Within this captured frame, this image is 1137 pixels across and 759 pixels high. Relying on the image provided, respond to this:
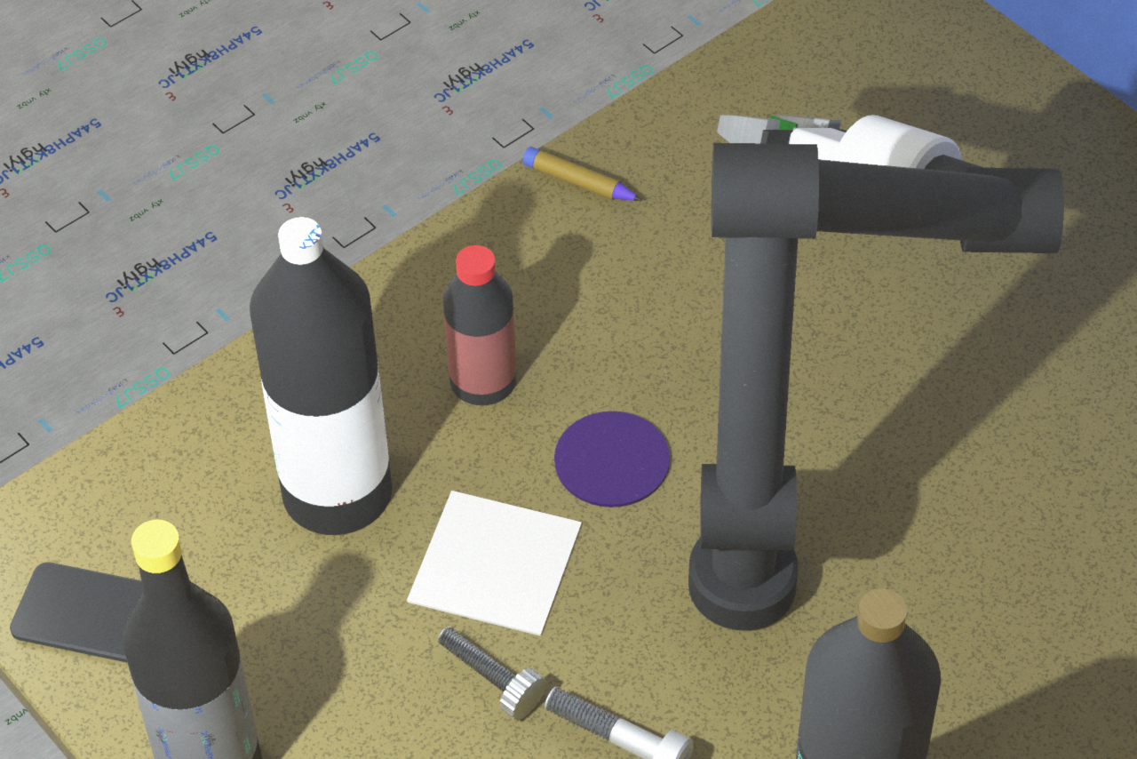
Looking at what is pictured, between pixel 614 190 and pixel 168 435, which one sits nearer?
pixel 168 435

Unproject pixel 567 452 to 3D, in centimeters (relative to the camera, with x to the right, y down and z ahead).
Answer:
(-0.1, 5.9, 210.5)

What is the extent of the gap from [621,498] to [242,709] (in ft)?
1.259

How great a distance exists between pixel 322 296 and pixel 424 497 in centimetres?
27.4

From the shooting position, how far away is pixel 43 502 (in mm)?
2087

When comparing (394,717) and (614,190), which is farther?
(614,190)

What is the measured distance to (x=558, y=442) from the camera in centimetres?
211.1

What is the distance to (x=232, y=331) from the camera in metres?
2.972

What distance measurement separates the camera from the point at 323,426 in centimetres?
195.1

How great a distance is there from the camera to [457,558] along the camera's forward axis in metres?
2.045

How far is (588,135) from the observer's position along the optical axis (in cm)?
232.3

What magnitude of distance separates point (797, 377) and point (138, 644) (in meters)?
0.642

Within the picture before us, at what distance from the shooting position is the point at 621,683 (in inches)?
77.82

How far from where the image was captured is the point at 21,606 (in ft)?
6.617

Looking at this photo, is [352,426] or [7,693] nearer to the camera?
[352,426]

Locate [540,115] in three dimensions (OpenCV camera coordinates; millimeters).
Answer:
(-34, -320, 3172)

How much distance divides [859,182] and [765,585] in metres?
0.359

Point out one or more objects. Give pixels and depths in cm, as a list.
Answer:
- bottle (185, 659): 175.9 cm
